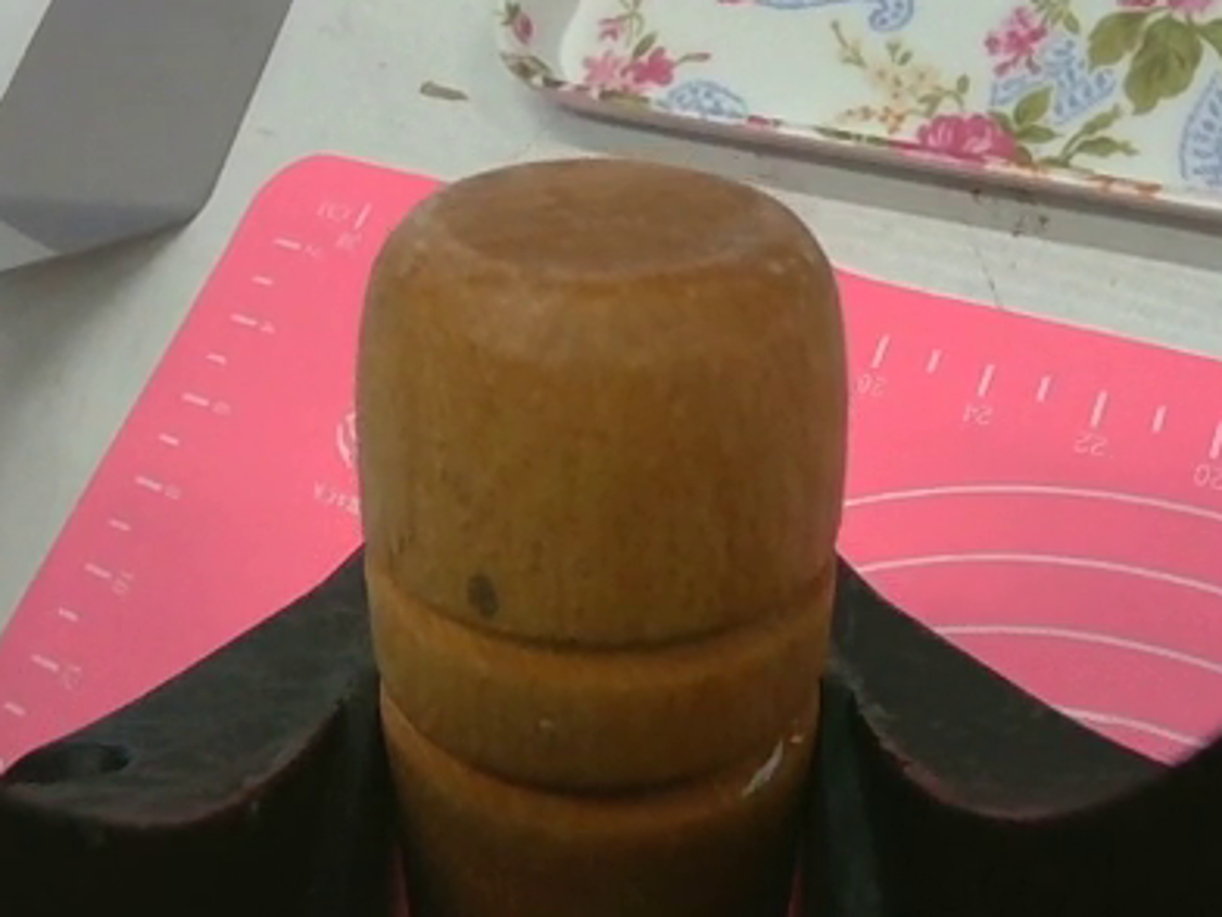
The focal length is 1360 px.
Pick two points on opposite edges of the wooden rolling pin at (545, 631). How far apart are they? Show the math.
Real size ≈ 2.6 cm
Endpoints: (375, 631), (827, 631)
Apparent size = 827 - 375 = 452 px
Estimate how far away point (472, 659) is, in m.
0.072
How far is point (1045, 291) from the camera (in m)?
0.240
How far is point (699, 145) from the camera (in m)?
0.274
